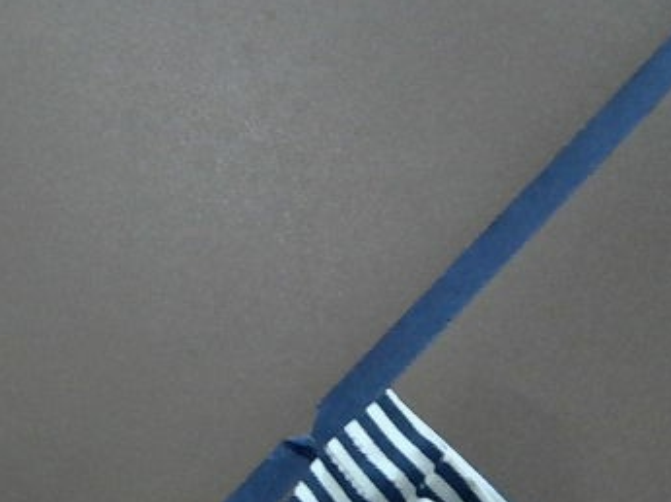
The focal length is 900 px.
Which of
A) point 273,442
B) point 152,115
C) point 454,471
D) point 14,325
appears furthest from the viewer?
point 152,115

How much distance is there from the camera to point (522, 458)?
21.3 centimetres

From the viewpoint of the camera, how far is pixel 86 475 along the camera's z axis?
22.3 cm

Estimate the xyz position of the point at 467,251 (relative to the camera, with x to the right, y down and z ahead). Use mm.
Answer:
(34, 0, 236)

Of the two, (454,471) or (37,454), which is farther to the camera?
(37,454)

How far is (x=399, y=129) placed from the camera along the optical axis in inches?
9.98

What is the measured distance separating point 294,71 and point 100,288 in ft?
0.281

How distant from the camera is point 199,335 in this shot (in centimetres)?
23.5

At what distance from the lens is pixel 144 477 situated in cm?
22.1

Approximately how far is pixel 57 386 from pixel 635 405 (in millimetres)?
144

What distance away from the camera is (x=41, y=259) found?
0.826 feet

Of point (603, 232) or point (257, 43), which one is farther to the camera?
point (257, 43)

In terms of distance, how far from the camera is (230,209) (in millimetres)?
250

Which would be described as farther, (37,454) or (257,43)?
(257,43)

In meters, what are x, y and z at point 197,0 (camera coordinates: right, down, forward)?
(-0.044, -0.079, 0.283)

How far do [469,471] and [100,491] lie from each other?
9.1 cm

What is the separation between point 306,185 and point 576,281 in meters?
0.075

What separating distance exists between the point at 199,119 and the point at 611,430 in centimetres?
14.1

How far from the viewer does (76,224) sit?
25.5cm

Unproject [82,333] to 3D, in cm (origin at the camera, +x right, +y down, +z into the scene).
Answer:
(-6.9, 2.3, 24.0)

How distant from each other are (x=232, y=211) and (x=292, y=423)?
63mm

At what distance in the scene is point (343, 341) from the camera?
229mm

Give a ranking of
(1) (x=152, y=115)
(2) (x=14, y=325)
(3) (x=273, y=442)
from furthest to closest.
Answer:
1. (1) (x=152, y=115)
2. (2) (x=14, y=325)
3. (3) (x=273, y=442)
